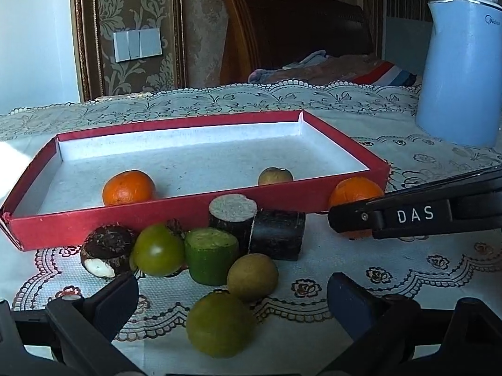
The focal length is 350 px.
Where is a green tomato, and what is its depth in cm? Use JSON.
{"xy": [157, 250], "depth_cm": 20.7}
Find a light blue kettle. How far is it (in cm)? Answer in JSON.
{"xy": [466, 86], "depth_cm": 41.2}
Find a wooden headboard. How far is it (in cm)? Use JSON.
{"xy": [277, 25], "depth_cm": 140.8}
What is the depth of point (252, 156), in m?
0.385
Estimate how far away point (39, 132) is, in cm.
50.4
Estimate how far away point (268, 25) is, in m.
1.347
